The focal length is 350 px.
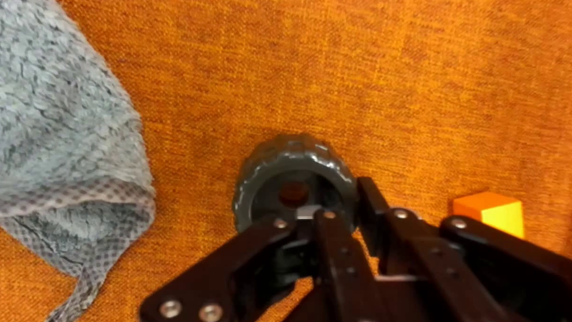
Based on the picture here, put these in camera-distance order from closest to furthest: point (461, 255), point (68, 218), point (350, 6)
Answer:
1. point (461, 255)
2. point (68, 218)
3. point (350, 6)

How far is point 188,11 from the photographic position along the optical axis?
0.174 meters

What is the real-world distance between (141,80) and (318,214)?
11.7cm

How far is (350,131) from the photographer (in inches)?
7.81

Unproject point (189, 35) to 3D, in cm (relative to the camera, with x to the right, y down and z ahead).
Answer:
(-5.0, -6.4, 17.7)

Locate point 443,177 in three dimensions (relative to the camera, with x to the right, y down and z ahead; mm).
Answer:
(97, 10, 214)

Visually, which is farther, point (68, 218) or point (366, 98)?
point (366, 98)

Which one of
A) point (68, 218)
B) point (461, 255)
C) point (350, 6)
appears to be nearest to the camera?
point (461, 255)

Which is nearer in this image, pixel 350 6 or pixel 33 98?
pixel 33 98

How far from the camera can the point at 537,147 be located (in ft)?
0.727

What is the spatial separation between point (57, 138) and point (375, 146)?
159 mm

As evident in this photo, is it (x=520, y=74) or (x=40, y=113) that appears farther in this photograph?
(x=520, y=74)

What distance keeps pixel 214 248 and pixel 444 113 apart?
0.156 metres

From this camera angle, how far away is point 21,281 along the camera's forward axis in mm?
188

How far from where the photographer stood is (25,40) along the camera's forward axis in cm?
13.6

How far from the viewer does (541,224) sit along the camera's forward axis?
0.768 ft

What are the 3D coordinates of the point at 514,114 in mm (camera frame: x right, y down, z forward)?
(141, -29, 214)

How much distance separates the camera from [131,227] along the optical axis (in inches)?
6.43

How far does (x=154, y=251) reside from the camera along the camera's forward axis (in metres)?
0.194

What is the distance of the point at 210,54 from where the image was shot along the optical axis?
180 mm

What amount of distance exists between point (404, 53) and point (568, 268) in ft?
0.438

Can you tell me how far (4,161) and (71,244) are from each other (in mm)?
49

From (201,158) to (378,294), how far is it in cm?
13.2
